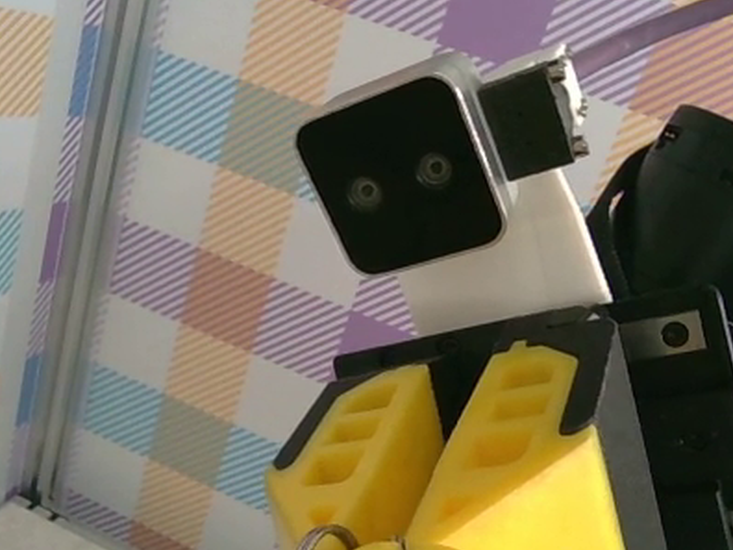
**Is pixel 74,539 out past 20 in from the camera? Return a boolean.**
True

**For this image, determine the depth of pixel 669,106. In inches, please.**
24 in

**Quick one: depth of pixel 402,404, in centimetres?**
15 cm

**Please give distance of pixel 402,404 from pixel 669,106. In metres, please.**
0.54 m

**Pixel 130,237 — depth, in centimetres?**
79 cm

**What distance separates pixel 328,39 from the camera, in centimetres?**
68 cm

